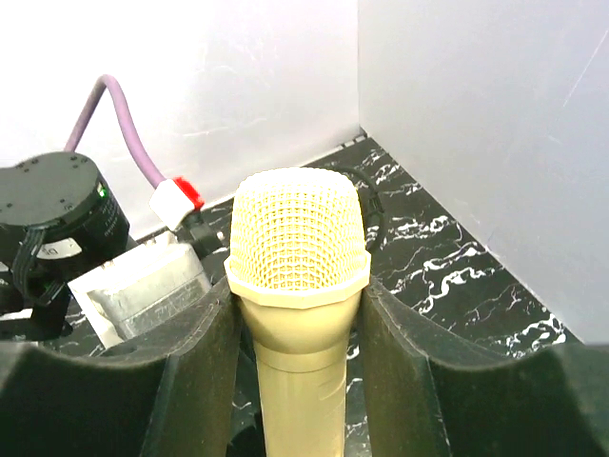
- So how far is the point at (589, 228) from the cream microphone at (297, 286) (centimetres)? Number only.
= 48.2
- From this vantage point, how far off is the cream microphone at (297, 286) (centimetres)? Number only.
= 11.6
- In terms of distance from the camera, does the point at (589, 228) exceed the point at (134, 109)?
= no
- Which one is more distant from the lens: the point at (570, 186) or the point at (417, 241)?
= point at (417, 241)
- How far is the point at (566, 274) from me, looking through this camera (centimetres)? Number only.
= 50.5
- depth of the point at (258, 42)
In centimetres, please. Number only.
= 63.0
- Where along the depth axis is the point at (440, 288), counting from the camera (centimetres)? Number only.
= 59.7
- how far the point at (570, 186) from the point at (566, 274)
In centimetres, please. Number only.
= 13.2
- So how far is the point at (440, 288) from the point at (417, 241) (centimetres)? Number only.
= 9.7
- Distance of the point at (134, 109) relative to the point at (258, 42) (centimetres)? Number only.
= 23.6
